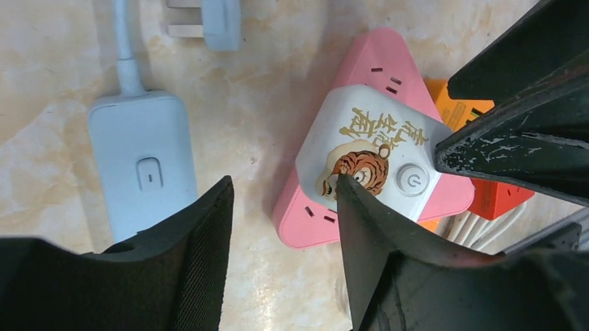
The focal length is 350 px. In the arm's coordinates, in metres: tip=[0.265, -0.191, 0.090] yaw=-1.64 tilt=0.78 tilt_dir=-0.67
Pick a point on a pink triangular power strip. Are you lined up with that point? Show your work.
Pink triangular power strip: pixel (368, 73)
Going straight down, the gripper lands at: (226, 140)
Error right in the image ≈ 0.080 m
Error up in the image ≈ 0.041 m
Image right, in the arm's axes = (cos(yaw), sin(yaw)) = (cos(-1.64), sin(-1.64)) = (-0.069, -0.998)
Image up, in the arm's axes = (-sin(yaw), cos(yaw)) = (0.998, -0.069)
Move = error right · image right + error up · image up = 0.080 · (-0.069, -0.998) + 0.041 · (0.998, -0.069) = (0.035, -0.083) m
Goal = tip + move = (0.265, -0.191) + (0.035, -0.083) = (0.300, -0.274) m
Distance to move = √(0.035² + (-0.083)²) = 0.090 m
Lined up (within 0.02 m)? 0.090 ≥ 0.02, so no
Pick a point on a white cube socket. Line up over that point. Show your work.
White cube socket: pixel (368, 153)
Going straight down, the gripper lands at: (226, 140)
Error right in the image ≈ 0.033 m
Error up in the image ≈ 0.011 m (measured in the arm's xy plane; from this camera angle, the point appears below the landing spot)
Image right, in the arm's axes = (cos(yaw), sin(yaw)) = (cos(-1.64), sin(-1.64)) = (-0.069, -0.998)
Image up, in the arm's axes = (-sin(yaw), cos(yaw)) = (0.998, -0.069)
Move = error right · image right + error up · image up = 0.033 · (-0.069, -0.998) + 0.011 · (0.998, -0.069) = (0.009, -0.034) m
Goal = tip + move = (0.265, -0.191) + (0.009, -0.034) = (0.274, -0.225) m
Distance to move = √(0.009² + (-0.034)²) = 0.035 m
Lined up to begin with (within 0.02 m)? 0.035 ≥ 0.02, so no
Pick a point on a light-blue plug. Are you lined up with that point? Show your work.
Light-blue plug: pixel (209, 11)
Going straight down, the gripper lands at: (226, 140)
Error right in the image ≈ -0.017 m
Error up in the image ≈ 0.072 m
Image right, in the arm's axes = (cos(yaw), sin(yaw)) = (cos(-1.64), sin(-1.64)) = (-0.069, -0.998)
Image up, in the arm's axes = (-sin(yaw), cos(yaw)) = (0.998, -0.069)
Move = error right · image right + error up · image up = -0.017 · (-0.069, -0.998) + 0.072 · (0.998, -0.069) = (0.073, 0.012) m
Goal = tip + move = (0.265, -0.191) + (0.073, 0.012) = (0.338, -0.179) m
Distance to move = √(0.073² + 0.012²) = 0.074 m
Lined up (within 0.02 m)? 0.074 ≥ 0.02, so no
